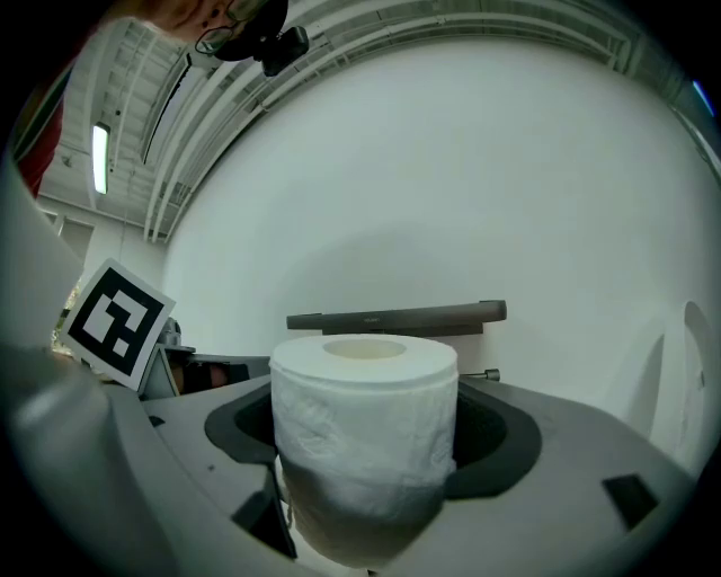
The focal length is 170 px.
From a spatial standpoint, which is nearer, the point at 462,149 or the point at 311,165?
the point at 462,149

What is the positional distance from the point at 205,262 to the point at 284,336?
0.882 metres

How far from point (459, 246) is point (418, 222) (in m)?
0.088

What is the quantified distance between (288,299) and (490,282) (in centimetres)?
43.4

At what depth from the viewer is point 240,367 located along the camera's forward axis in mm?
116

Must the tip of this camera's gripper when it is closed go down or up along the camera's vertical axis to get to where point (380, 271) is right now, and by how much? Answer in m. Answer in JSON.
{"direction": "up", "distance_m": 0.089}

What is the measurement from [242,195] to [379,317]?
3.096 ft

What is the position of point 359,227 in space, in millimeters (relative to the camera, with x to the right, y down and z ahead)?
(-6, -136, 355)

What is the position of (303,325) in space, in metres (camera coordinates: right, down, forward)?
(-0.085, 0.051, 0.236)

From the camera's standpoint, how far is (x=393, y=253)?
0.315 m

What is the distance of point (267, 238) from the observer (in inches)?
19.93

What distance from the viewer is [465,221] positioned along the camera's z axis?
266mm

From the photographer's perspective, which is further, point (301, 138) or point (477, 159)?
point (301, 138)

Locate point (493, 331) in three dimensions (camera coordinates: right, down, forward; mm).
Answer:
(206, 66, 224)

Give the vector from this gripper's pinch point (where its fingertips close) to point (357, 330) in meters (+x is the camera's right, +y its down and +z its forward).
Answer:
(0.001, -0.004, 0.092)

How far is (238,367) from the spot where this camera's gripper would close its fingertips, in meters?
0.097

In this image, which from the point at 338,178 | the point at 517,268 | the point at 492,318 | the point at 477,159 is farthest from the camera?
the point at 338,178

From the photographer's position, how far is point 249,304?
0.500 meters

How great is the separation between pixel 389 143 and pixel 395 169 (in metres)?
0.106

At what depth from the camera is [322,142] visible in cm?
47.8

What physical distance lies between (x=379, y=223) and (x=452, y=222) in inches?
5.64

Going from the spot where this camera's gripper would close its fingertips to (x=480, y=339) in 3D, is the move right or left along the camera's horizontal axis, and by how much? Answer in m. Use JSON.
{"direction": "right", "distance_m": 0.192}

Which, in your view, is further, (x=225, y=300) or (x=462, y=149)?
(x=225, y=300)

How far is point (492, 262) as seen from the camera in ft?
0.786

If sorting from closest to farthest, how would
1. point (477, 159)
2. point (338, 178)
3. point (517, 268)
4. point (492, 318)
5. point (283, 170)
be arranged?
point (492, 318) < point (517, 268) < point (477, 159) < point (338, 178) < point (283, 170)

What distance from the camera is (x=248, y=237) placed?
57.2 cm

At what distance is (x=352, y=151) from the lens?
0.409 m
